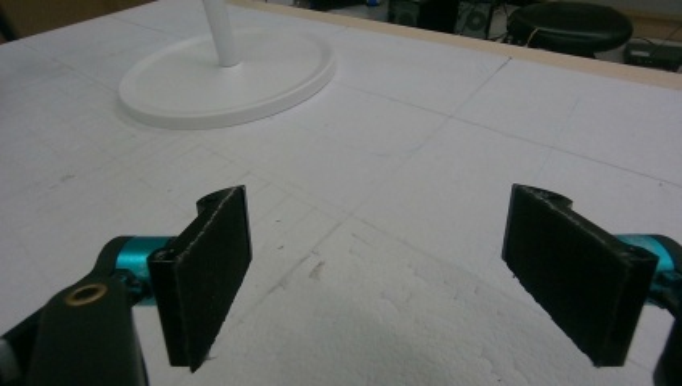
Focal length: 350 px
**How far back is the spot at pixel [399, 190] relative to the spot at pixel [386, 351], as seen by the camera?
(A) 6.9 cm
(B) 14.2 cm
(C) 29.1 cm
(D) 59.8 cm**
(A)

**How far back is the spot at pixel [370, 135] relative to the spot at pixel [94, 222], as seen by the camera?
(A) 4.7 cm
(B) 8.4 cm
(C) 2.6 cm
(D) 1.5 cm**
(A)

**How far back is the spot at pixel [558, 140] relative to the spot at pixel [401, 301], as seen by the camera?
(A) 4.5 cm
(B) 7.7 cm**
(B)

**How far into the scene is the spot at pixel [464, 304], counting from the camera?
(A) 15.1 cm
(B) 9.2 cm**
(A)

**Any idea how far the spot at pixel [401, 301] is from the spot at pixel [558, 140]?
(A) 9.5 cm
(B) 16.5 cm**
(B)

